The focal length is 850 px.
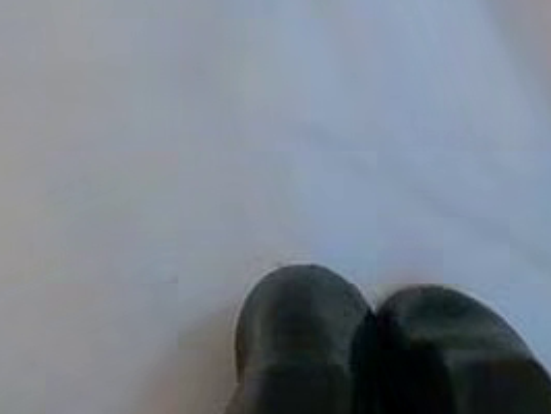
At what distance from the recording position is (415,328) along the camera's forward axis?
9.5 centimetres

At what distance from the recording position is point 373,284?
0.109m

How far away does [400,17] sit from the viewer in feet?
0.458

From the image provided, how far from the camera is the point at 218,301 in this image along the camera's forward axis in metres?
0.106

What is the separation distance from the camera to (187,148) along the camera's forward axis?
11.8cm

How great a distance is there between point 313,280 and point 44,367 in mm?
34

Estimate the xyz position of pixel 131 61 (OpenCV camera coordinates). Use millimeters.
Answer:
(-21, -21, 124)

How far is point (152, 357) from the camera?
10.0 cm

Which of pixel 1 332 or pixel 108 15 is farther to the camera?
pixel 108 15

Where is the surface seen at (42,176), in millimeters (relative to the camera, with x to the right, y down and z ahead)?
(-30, -4, 112)

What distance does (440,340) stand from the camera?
8.8 centimetres

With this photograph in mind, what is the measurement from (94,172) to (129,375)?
29 mm

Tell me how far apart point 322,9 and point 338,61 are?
0.036 ft

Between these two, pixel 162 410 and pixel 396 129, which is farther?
pixel 396 129

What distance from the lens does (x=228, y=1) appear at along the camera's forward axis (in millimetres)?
135

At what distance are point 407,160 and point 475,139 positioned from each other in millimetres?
13

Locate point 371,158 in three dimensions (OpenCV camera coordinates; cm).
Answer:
(1.4, -0.7, 12.2)

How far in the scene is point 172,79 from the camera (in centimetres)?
12.4

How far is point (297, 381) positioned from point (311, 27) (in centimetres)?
7.4

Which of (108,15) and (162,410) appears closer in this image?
(162,410)
